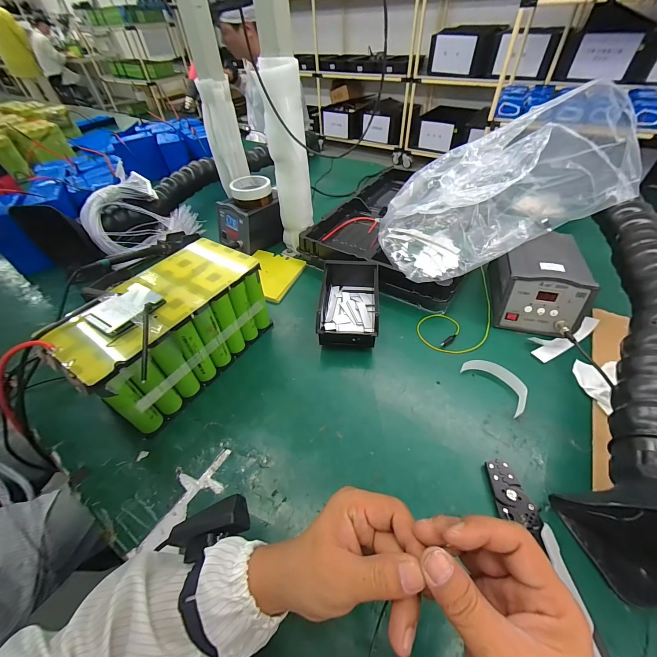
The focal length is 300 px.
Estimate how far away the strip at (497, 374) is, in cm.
45.8
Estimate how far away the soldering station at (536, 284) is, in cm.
55.3
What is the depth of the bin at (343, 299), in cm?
56.1
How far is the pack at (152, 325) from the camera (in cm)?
48.1
